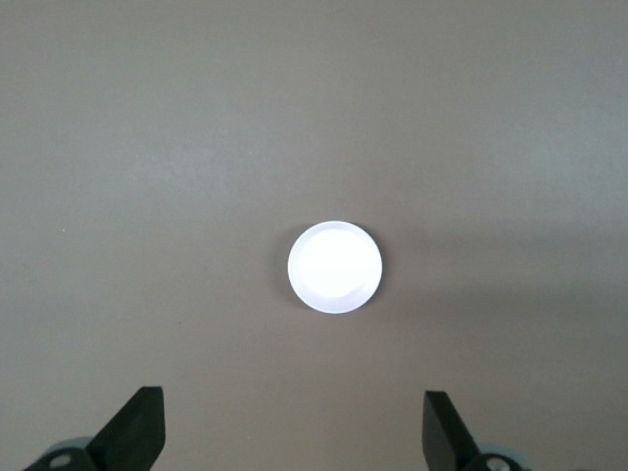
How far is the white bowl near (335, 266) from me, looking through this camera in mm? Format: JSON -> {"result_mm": 601}
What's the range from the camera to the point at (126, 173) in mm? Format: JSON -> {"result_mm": 608}
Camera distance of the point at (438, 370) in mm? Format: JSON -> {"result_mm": 606}
